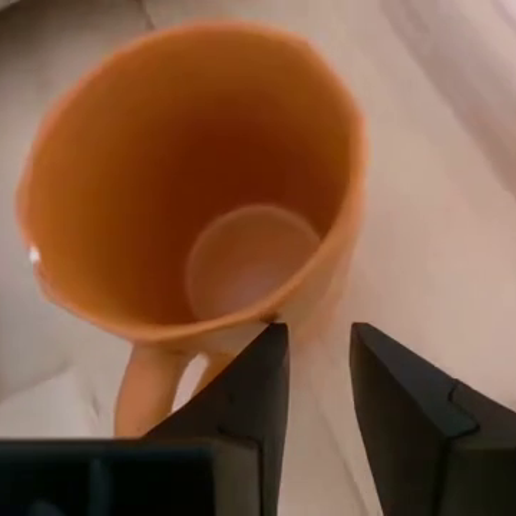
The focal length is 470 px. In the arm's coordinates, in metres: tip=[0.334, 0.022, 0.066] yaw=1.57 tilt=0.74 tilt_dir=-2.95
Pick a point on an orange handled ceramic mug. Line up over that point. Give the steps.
Orange handled ceramic mug: pixel (191, 187)
Where the gripper would land: (342, 379)
Gap right in the image ≈ -0.052 m
Gap up in the image ≈ 0.066 m
Image right, in the arm's axes = (cos(yaw), sin(yaw)) = (cos(1.57), sin(1.57)) = (0.001, 1.000)
Image up, in the arm's axes = (-sin(yaw), cos(yaw)) = (-1.000, 0.001)
Move = gap right · image right + gap up · image up = -0.052 · (0.001, 1.000) + 0.066 · (-1.000, 0.001) = (-0.066, -0.052) m
Goal = tip + move = (0.334, 0.022) + (-0.066, -0.052) = (0.268, -0.030) m
Length of the move = √((-0.066)² + (-0.052)²) = 0.084 m
Lined up already (within 0.02 m)? 0.084 ≥ 0.02, so no
